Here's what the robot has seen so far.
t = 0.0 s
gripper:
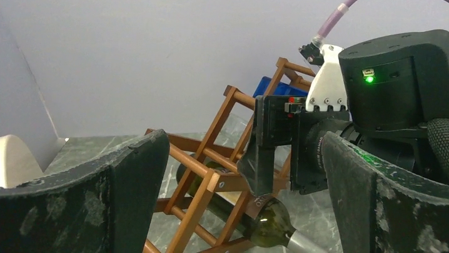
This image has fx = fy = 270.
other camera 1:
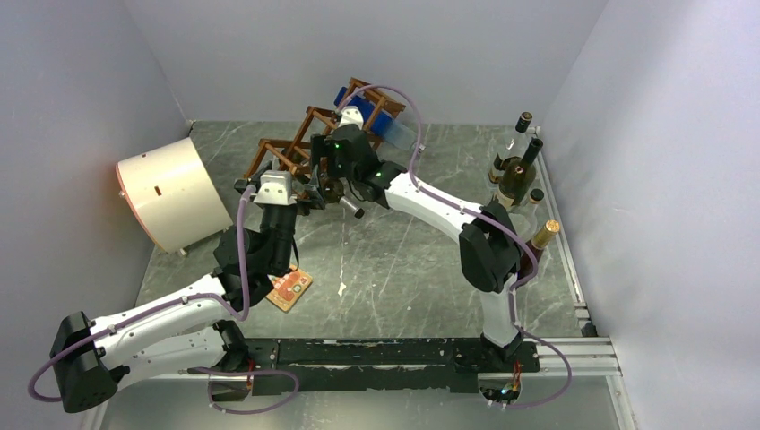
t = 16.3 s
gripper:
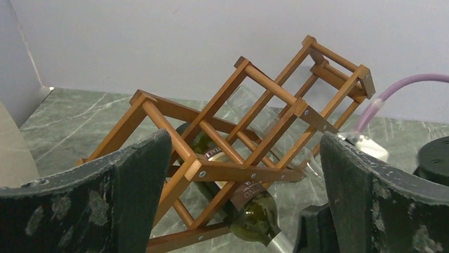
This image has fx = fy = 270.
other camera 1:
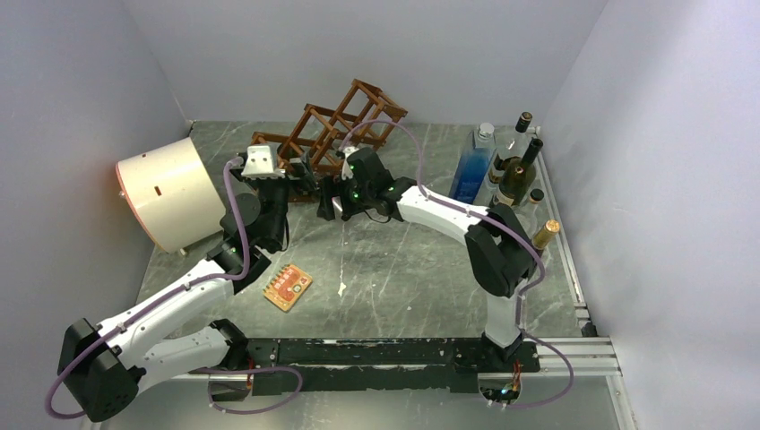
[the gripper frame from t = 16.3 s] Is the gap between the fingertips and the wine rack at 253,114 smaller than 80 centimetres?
Yep.
